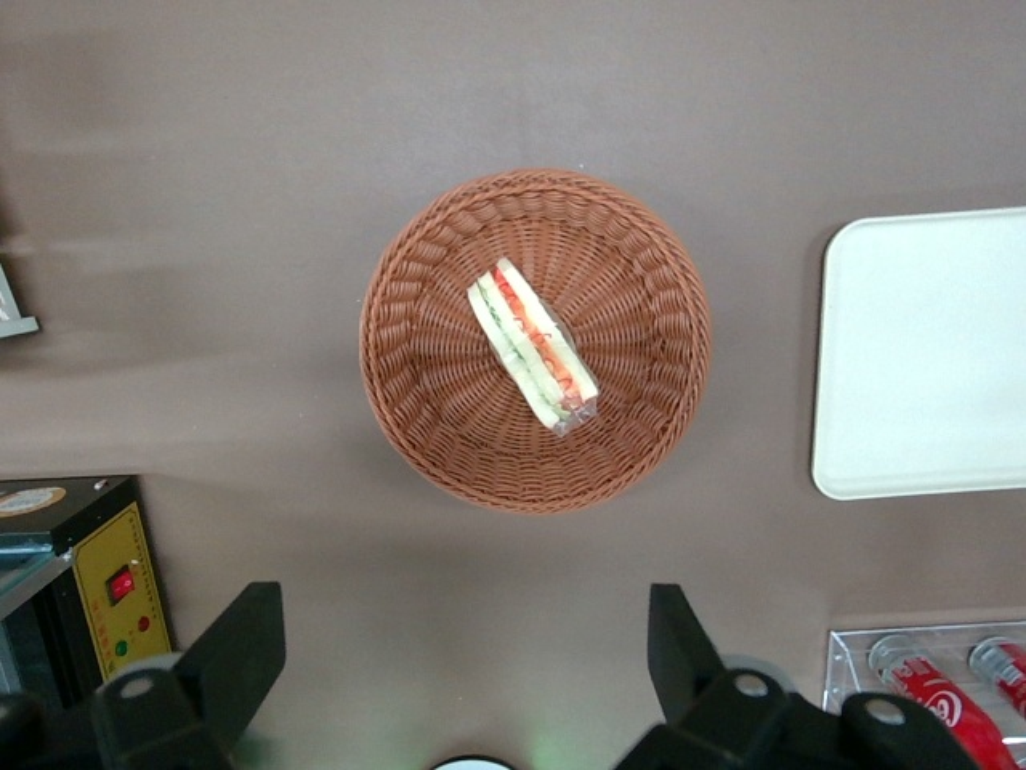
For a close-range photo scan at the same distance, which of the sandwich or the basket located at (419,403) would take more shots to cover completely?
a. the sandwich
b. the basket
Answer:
b. the basket
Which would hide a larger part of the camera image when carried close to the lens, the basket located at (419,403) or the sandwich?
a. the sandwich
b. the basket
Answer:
b. the basket
